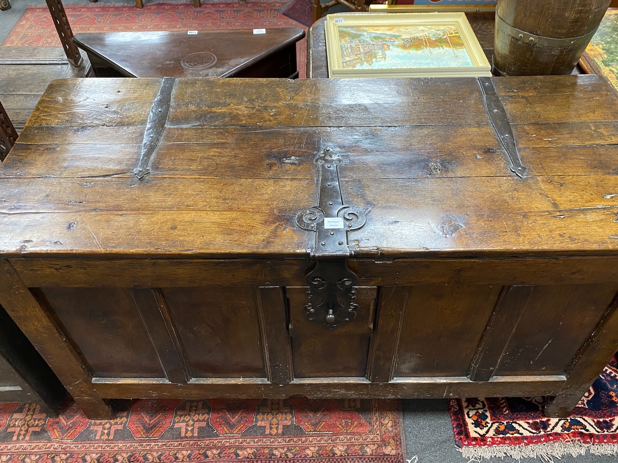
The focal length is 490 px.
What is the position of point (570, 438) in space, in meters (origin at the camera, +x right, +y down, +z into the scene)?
(0.80, 0.63, 1.47)

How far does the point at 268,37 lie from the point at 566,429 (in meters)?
1.87

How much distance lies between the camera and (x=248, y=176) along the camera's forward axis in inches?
45.1

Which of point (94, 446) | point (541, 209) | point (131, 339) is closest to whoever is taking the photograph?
point (541, 209)

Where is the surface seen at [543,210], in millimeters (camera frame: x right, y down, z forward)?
(506, -46, 1048)

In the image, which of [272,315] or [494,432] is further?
[494,432]

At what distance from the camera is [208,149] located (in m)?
1.21

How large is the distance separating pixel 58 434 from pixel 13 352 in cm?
33

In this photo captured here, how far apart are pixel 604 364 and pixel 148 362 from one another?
1229 millimetres

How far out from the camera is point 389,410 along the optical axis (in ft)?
5.11

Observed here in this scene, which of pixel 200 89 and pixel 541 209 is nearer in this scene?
pixel 541 209

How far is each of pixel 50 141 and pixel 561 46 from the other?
1.37 meters

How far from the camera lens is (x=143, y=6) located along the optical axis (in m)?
3.51

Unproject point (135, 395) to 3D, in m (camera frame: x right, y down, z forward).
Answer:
(-0.49, 0.47, 1.42)

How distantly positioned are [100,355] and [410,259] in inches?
33.9

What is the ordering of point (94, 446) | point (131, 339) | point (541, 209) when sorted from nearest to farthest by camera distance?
point (541, 209) → point (131, 339) → point (94, 446)

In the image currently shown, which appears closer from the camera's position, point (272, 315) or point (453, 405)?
point (272, 315)

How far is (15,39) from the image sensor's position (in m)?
3.18

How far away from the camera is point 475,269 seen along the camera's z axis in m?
1.04

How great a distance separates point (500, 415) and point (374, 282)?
79cm

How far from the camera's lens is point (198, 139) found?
124 cm

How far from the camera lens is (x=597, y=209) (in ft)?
3.42

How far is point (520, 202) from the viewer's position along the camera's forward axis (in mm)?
1067
